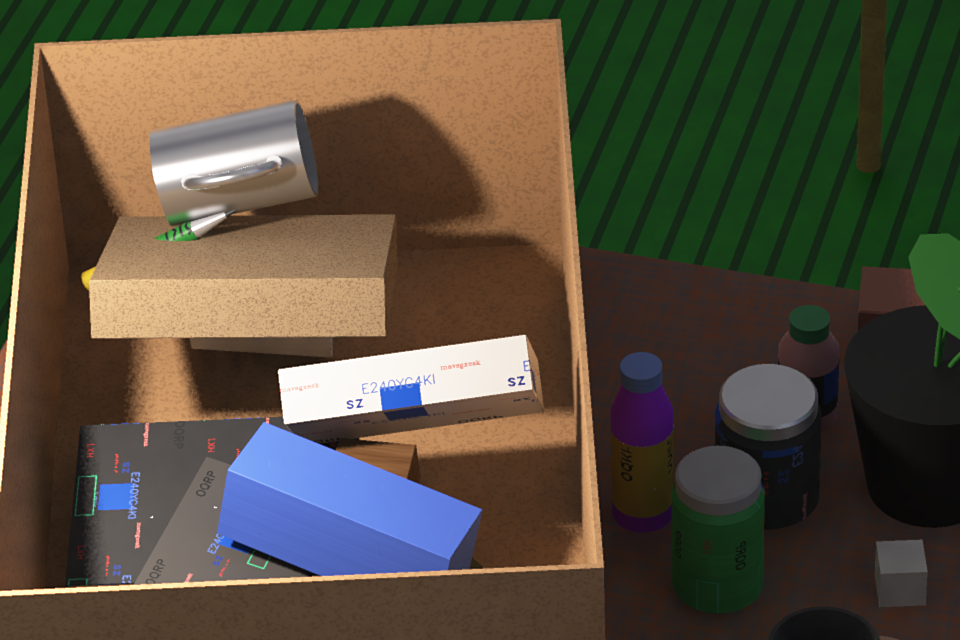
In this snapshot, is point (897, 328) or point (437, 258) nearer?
point (897, 328)

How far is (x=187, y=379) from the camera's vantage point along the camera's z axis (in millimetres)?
3053

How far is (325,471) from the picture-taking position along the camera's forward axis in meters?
2.73

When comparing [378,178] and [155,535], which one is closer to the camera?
[155,535]

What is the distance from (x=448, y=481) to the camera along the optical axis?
2.96m

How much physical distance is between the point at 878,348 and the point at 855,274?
1.59 meters

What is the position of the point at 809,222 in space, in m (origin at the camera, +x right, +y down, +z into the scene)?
(0.376, -0.111, 4.538)

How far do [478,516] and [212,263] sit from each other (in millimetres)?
303

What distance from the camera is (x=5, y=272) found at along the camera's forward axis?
14.829ft

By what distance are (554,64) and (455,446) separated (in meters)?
0.31

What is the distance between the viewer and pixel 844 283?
14.612 feet

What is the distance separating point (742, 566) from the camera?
2811mm

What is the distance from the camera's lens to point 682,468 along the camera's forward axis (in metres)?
2.80

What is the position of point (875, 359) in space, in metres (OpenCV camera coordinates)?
(0.285, 0.028, 2.868)

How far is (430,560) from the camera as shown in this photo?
2.69 meters

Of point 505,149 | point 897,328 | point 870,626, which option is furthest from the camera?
point 505,149

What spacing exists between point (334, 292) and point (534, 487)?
0.764ft
